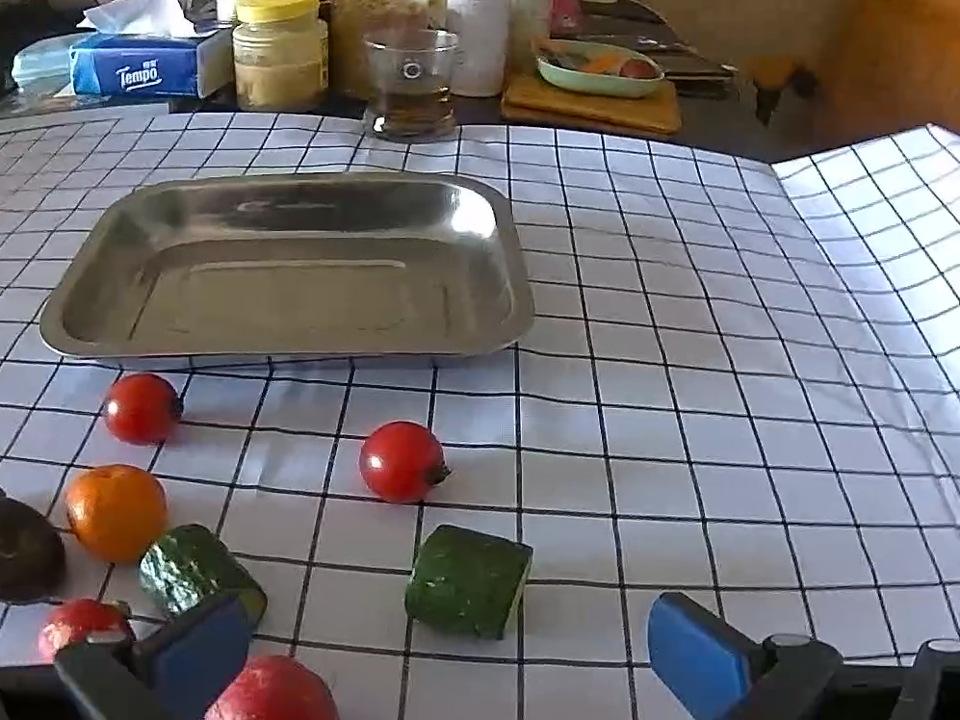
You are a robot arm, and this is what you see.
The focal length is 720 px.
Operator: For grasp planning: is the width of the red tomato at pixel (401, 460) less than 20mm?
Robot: No
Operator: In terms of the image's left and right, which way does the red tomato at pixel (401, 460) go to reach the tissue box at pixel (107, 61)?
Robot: Left
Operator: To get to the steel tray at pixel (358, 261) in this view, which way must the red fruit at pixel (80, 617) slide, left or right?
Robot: Right
